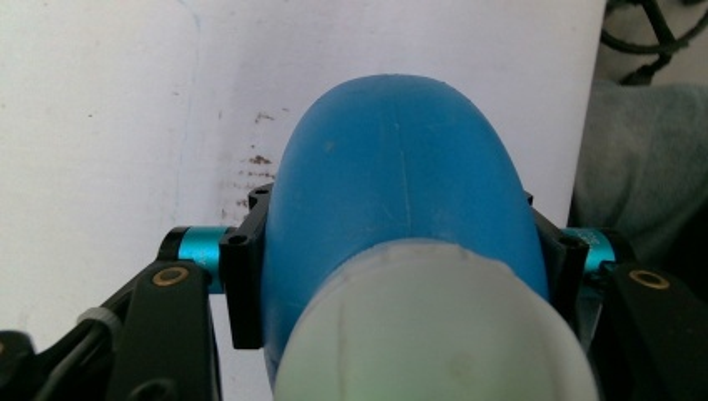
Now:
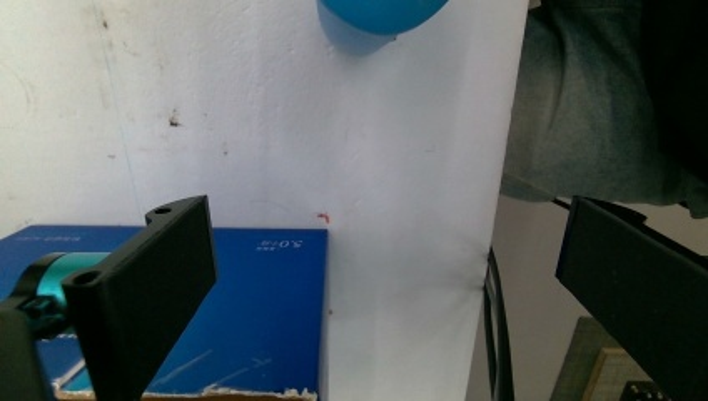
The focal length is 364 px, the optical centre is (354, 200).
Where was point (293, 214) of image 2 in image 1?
out of view
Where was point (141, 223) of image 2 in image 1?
out of view
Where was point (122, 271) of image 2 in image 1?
on the gripper
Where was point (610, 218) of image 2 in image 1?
on the gripper
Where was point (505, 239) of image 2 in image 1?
out of view
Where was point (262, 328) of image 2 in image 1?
out of view
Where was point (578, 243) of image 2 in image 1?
on the gripper
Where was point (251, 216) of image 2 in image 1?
out of view
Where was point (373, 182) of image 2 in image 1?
out of view
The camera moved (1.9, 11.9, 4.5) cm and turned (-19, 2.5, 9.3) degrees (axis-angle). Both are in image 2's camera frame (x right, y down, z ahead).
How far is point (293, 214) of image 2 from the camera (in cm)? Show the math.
In image 1: out of view, so can't triangulate
Estimated depth ≈ 29.7 cm
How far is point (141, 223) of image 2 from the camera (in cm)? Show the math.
In image 1: out of view, so can't triangulate
Estimated depth ≈ 29.3 cm
